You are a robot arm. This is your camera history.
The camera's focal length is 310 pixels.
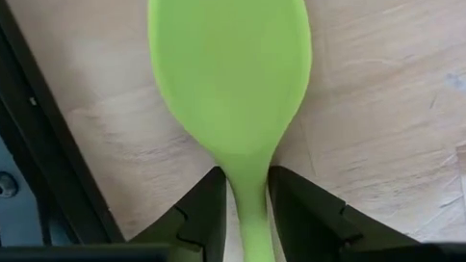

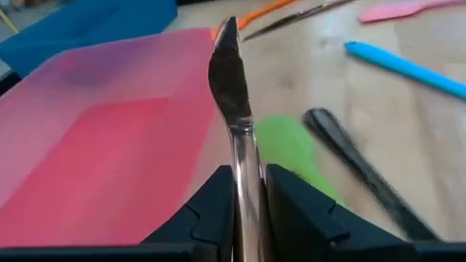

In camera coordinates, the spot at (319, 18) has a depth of 41.0 cm.
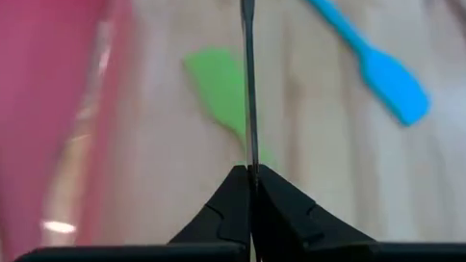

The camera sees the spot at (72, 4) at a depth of 22.7 cm.
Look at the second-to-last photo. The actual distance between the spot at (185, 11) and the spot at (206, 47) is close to 31.9 cm.
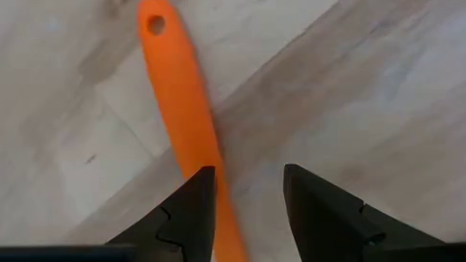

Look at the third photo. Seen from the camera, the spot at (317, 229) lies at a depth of 6.4 cm.
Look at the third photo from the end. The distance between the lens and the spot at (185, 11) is 57.1 cm.
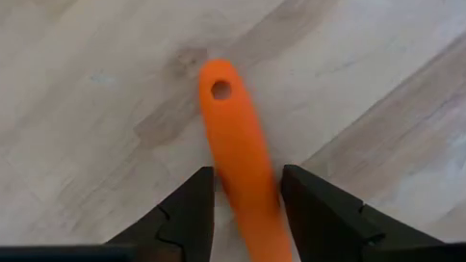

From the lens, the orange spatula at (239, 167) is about 10.6 cm away.
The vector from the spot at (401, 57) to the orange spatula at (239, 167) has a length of 6.6 cm.
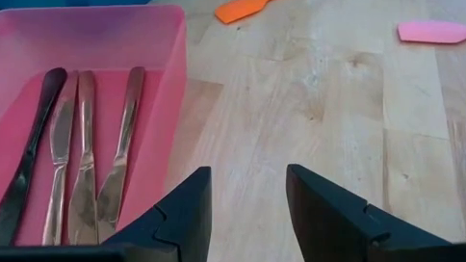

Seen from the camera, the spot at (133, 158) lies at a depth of 24.6 cm.
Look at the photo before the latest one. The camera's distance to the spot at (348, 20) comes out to 10.5 cm.
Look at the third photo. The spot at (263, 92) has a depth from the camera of 23.4 cm.
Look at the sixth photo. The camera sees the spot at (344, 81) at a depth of 29.1 cm.
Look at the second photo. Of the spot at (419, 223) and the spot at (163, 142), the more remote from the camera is the spot at (163, 142).
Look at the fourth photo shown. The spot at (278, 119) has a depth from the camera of 11.6 cm.
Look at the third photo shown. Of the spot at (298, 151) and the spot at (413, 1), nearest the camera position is the spot at (298, 151).
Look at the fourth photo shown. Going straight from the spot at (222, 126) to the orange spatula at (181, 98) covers 2.0 cm.
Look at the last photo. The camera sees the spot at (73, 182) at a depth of 23.3 cm.
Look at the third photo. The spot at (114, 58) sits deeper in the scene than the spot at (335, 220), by 15.1 cm.
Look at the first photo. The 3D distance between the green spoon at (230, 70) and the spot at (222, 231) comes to 4.6 cm.
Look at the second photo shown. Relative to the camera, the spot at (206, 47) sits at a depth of 29.5 cm.
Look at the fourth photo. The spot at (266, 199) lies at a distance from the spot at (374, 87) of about 5.7 cm.
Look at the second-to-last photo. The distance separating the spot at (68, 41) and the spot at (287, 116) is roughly 8.3 cm.
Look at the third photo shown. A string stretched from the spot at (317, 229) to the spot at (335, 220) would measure 0.6 cm.
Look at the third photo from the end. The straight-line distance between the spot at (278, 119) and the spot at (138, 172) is 6.2 cm.
